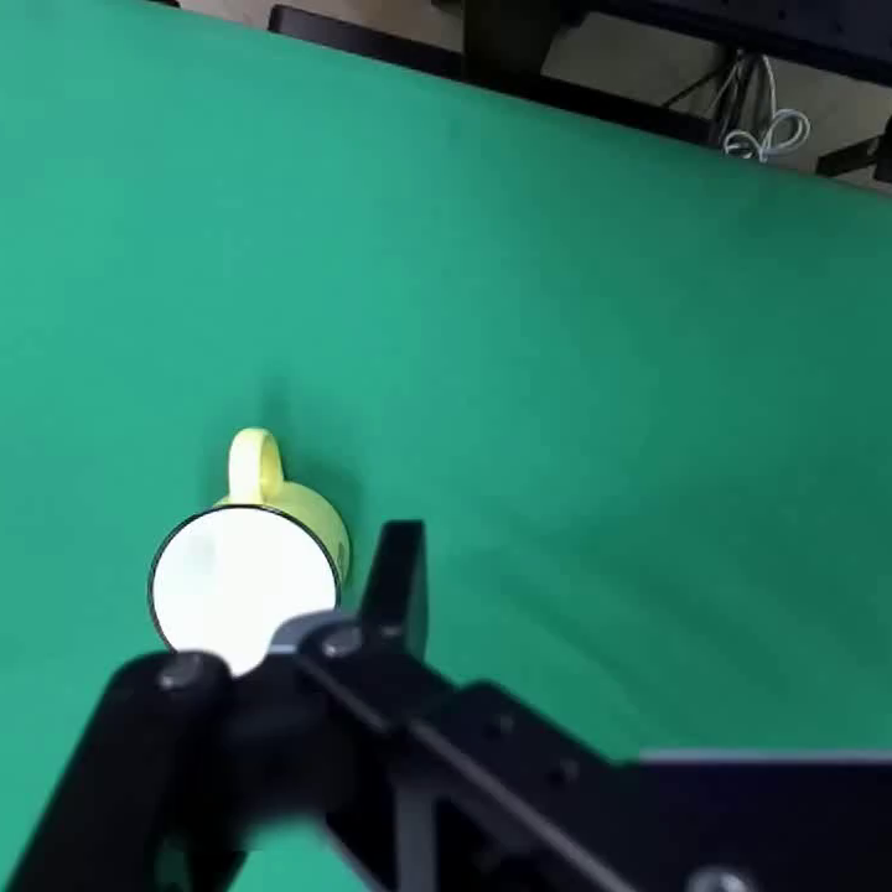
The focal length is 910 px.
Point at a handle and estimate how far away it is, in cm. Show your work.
Pixel: (255, 475)
Opposite edges: (255, 428), (255, 503)
Size in the image = 503 - 428 = 75 px
Real size: about 4.0 cm
Distance = focal length * real size / size in the image = 910 * 4.0 / 75 = 48.5 cm
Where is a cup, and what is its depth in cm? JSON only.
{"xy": [255, 555], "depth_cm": 45.7}
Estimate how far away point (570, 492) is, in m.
0.54
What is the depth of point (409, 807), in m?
0.10
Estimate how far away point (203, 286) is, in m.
0.51
